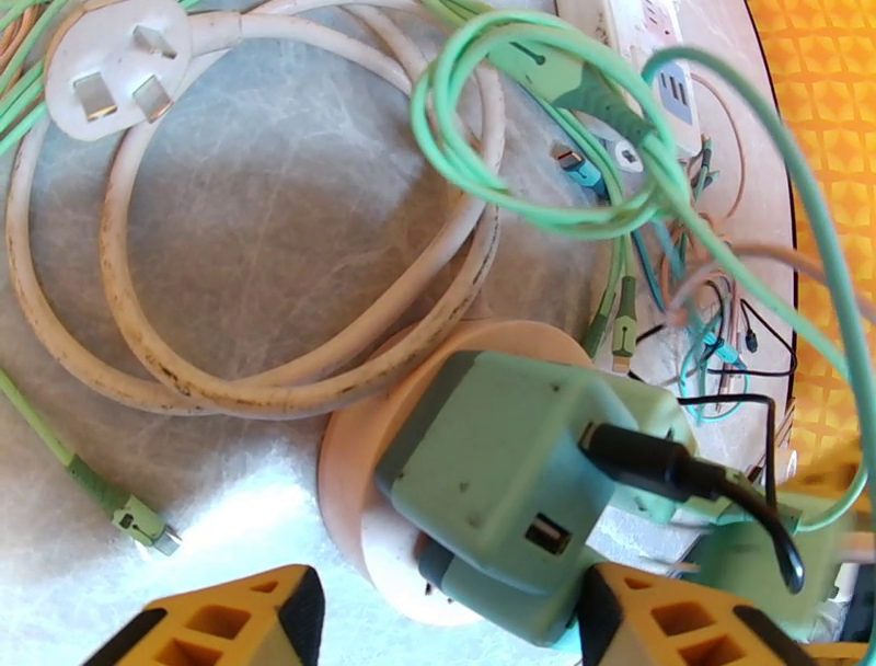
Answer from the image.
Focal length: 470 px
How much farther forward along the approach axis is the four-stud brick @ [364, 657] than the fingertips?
no four-stud brick in view
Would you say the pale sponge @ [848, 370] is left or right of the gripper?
no pale sponge in this image
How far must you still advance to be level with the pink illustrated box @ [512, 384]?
not in view
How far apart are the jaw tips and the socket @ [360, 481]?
32 mm
